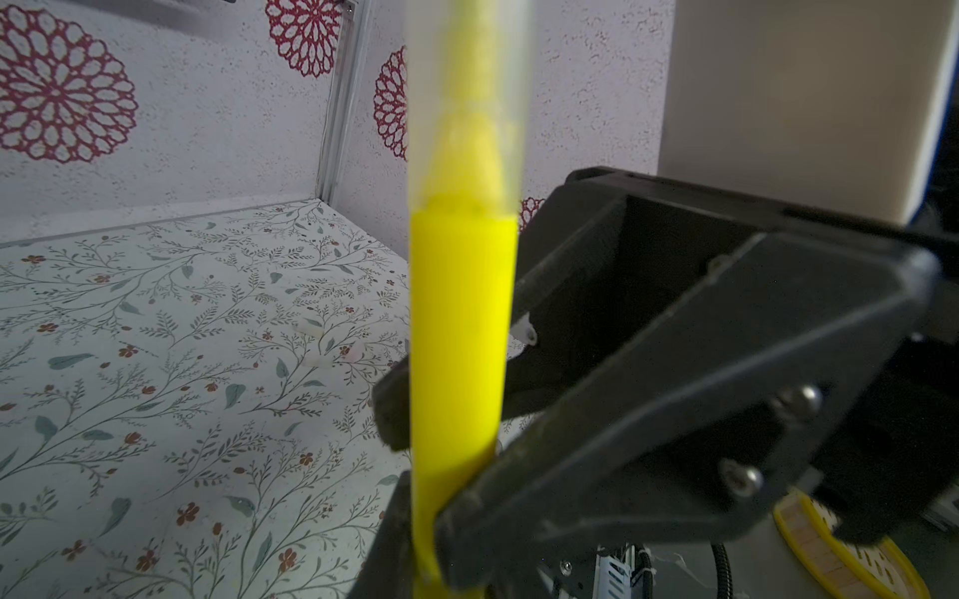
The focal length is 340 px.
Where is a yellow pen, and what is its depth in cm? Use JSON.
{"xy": [467, 38], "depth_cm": 4.3}
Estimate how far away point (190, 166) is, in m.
0.61
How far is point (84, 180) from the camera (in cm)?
49.6
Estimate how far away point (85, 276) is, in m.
0.43
